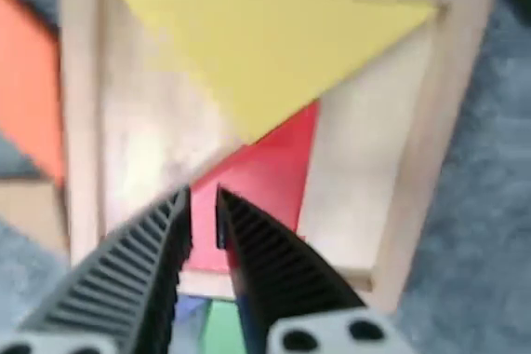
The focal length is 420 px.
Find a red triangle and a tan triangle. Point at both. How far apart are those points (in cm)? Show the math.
Red triangle: at (261, 189), depth ≈ 14.3 cm
Tan triangle: at (24, 208), depth ≈ 14.7 cm
Gap in the image plane ≈ 8.3 cm
Depth gap = 14.7 - 14.3 = 0.4 cm
Distance = sqrt(gap in the image plane^2 + depth gap^2) = sqrt(8.3^2 + 0.4^2) = 8.3 cm
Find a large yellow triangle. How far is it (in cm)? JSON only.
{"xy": [261, 43], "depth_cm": 12.4}
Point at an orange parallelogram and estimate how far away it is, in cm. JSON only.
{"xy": [15, 71], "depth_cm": 13.0}
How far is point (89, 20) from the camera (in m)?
0.130
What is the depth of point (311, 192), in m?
0.150
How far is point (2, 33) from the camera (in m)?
0.126
